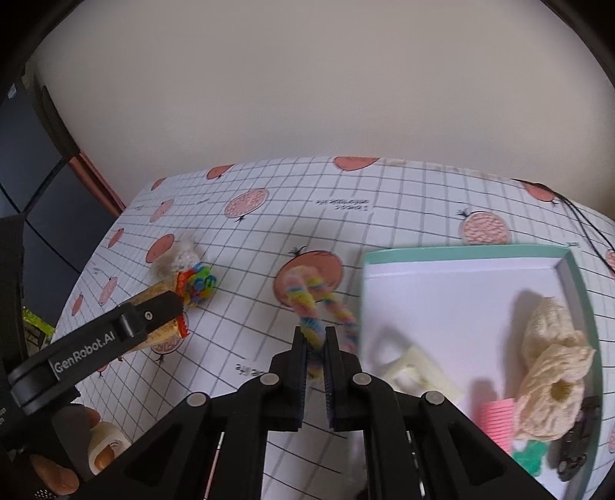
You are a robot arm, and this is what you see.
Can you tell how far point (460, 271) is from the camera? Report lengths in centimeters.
18.7 cm
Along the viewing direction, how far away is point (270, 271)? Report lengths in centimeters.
25.2 cm
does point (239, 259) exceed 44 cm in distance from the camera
no
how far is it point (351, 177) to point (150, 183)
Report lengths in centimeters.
68.1 cm
